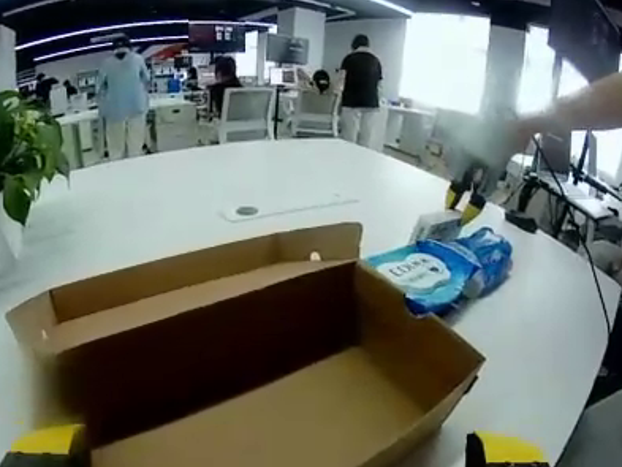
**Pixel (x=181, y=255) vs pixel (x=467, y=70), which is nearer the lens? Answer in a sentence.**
Between pixel (x=181, y=255) and pixel (x=467, y=70), the one more in the foreground is pixel (x=181, y=255).

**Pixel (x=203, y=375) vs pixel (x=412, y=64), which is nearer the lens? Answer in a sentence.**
Between pixel (x=203, y=375) and pixel (x=412, y=64), the one more in the foreground is pixel (x=203, y=375).

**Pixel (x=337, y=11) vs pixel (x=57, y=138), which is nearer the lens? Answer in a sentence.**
Between pixel (x=337, y=11) and pixel (x=57, y=138), the one more in the foreground is pixel (x=57, y=138).

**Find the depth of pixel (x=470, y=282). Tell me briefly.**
The camera depth at pixel (x=470, y=282) is 423 mm.

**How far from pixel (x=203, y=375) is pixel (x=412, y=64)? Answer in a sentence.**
In the real scene, pixel (x=412, y=64) and pixel (x=203, y=375) are separated by 5709 mm, point to point.

